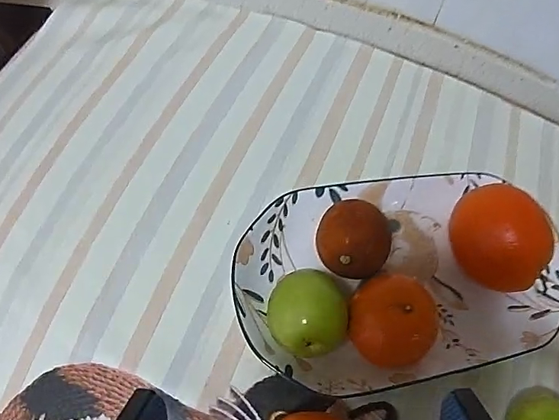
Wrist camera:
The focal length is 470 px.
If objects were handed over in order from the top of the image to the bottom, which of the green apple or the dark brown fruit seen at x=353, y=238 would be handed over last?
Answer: the green apple
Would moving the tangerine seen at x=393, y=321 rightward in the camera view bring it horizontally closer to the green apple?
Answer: no
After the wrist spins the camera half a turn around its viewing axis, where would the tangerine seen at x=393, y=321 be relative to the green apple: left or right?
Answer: left
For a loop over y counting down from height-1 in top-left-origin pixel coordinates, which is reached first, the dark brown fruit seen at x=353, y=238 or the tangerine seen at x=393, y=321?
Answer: the tangerine
